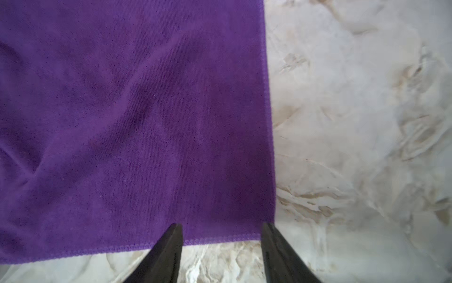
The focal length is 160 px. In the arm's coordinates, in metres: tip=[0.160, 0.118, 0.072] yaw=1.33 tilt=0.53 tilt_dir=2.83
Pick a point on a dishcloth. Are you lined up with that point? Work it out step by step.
Dishcloth: at (134, 122)
Going straight down, the gripper lands at: (221, 199)
Offset right in the image ≈ -0.083 m
Offset up in the image ≈ 0.069 m
Image right, in the arm's axes = (cos(yaw), sin(yaw)) = (cos(1.33), sin(1.33)) = (0.238, 0.971)
Image up, in the arm's axes = (-sin(yaw), cos(yaw)) = (-0.971, 0.238)
Move = offset right · image right + offset up · image up = -0.083 · (0.238, 0.971) + 0.069 · (-0.971, 0.238) = (-0.087, -0.064) m
Goal = tip + move = (0.160, 0.118) + (-0.087, -0.064) = (0.073, 0.054) m
Length of the move = √((-0.087)² + (-0.064)²) = 0.108 m
Lined up (within 0.02 m)? 0.108 ≥ 0.02, so no
